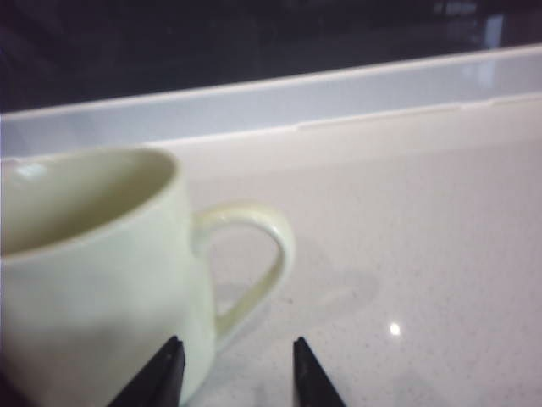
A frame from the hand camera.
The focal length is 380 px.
If the gripper needs to reach the mug seen at (x=106, y=277), does it go right or left from the camera's viewpoint? left
Suppose a tracker confused the two and placed the handle seen at (x=258, y=215) at the mug seen at (x=106, y=277)'s location. In the image, is its error toward the left or right? left
